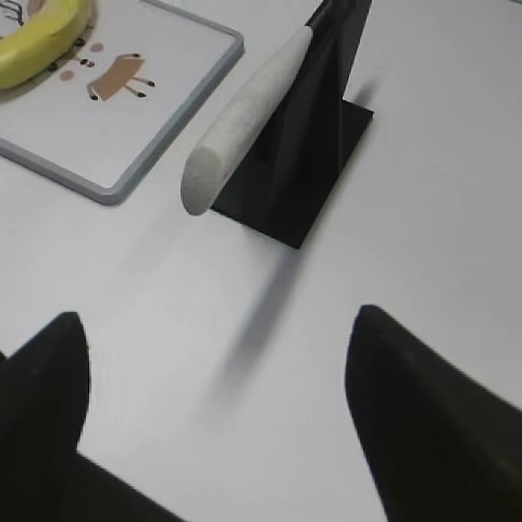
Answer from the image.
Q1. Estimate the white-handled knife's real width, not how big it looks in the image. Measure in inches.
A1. ~0.8 inches

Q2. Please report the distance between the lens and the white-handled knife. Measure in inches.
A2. ~9.8 inches

